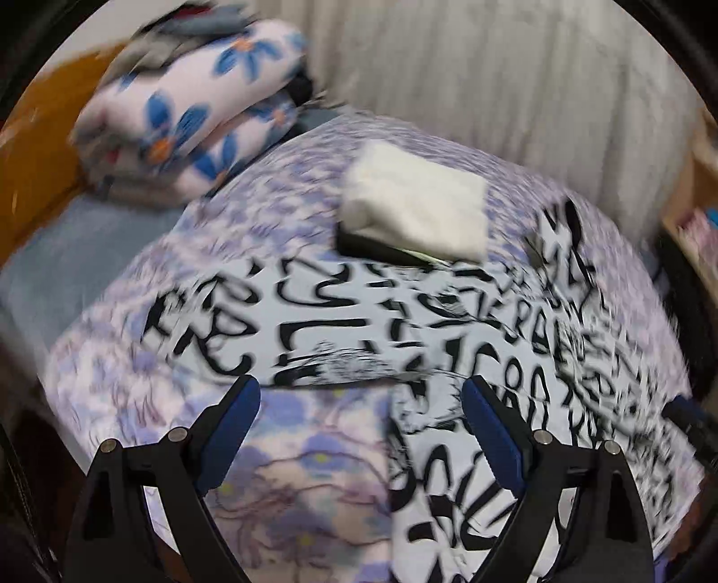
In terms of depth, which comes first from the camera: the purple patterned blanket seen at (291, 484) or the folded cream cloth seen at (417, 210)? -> purple patterned blanket
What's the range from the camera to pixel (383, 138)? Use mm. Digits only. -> 909
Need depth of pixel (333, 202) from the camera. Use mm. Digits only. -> 566
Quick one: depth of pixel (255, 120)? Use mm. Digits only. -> 612
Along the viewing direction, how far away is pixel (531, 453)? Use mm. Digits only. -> 59
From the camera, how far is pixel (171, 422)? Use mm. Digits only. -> 221
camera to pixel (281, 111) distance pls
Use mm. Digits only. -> 703
